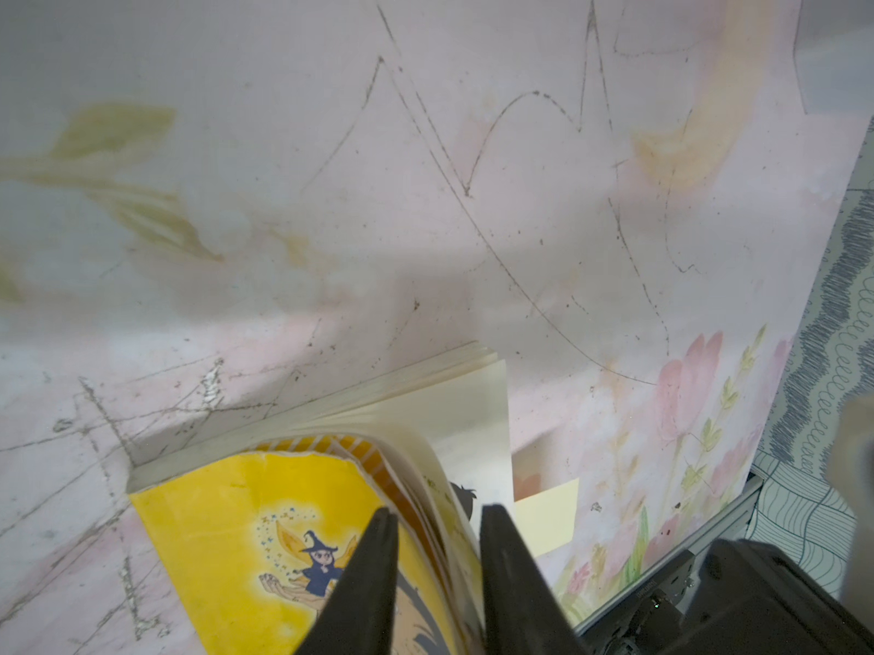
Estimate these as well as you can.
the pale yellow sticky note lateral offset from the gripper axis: Right by 2.9 inches.
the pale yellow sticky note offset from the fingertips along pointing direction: 4.3 inches.
